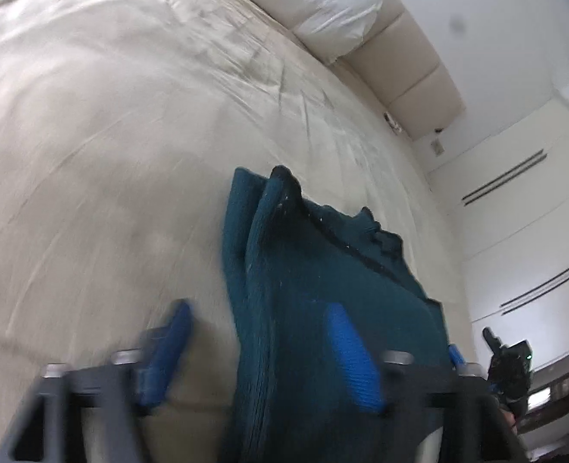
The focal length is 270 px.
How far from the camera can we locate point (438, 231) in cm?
92.4

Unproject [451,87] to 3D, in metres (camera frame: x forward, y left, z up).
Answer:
(1.598, -1.363, 1.142)

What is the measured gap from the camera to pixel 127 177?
0.387 ft

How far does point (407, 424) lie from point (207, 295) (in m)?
0.109

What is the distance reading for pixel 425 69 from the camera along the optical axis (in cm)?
148.7

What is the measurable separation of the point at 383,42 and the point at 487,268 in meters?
1.890

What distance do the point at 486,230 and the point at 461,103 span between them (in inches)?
43.33

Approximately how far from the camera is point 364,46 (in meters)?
1.378

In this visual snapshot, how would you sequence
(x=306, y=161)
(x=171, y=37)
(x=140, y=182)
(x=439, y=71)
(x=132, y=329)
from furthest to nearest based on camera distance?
(x=439, y=71) → (x=306, y=161) → (x=171, y=37) → (x=140, y=182) → (x=132, y=329)

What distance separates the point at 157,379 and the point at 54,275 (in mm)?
59

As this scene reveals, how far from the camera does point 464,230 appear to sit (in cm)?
203.1

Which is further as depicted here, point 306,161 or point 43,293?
point 306,161

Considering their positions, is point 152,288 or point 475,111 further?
point 475,111

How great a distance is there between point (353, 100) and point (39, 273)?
985 millimetres

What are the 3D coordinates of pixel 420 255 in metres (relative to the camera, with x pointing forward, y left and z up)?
(0.524, -0.296, -0.050)

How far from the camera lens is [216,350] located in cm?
12.0

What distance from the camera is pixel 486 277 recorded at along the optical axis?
1.731 metres

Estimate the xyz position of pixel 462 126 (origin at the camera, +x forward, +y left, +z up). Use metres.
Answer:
(1.980, -1.721, 0.992)

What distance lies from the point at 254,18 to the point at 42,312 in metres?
0.688

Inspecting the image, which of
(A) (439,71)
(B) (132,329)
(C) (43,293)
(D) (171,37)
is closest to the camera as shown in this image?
(C) (43,293)

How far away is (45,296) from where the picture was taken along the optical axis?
0.067 metres

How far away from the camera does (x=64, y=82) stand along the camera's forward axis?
0.321 feet

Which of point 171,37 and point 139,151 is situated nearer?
point 139,151
